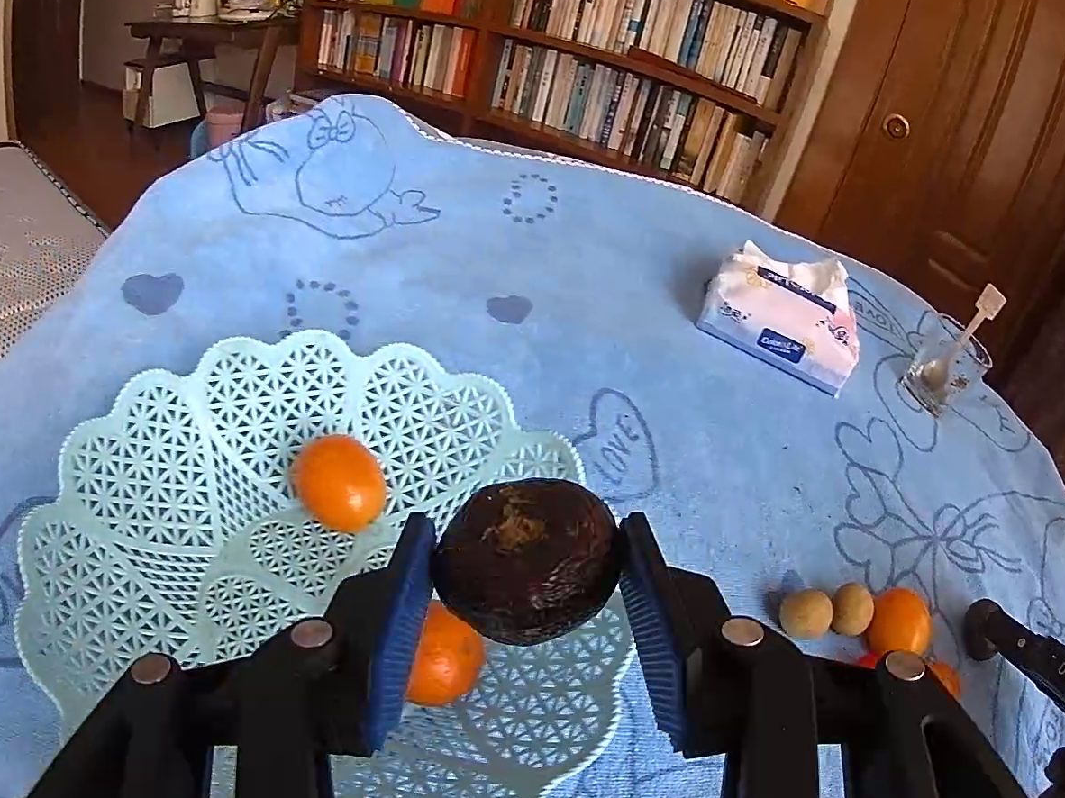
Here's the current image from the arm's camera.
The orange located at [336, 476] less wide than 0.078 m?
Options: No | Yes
Yes
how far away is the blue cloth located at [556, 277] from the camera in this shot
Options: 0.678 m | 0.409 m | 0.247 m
0.409 m
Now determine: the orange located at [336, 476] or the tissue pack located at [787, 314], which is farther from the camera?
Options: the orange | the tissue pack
the tissue pack
